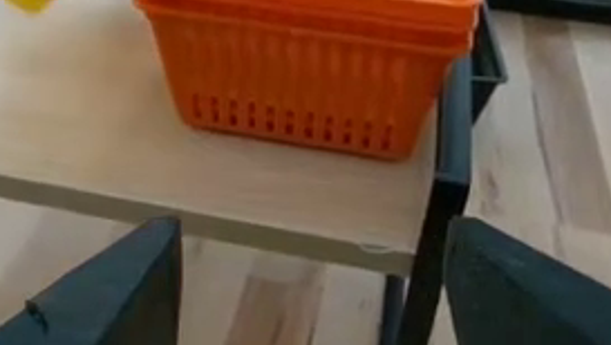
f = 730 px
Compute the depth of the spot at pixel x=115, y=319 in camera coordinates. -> Roughly 0.071 meters
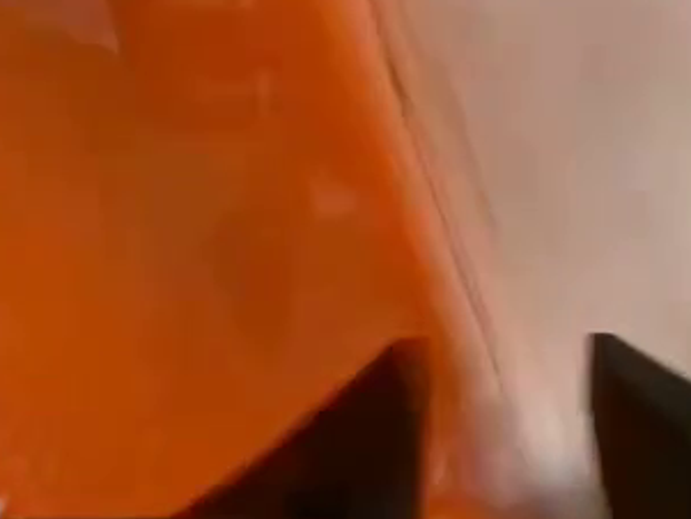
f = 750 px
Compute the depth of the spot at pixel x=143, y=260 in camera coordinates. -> Roughly 0.140 meters
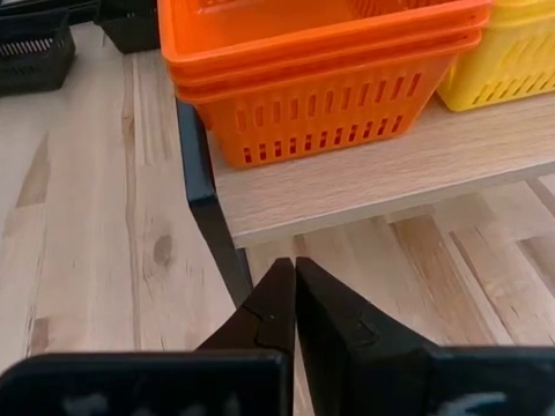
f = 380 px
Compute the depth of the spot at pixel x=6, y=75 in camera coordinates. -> Roughly 0.469 meters
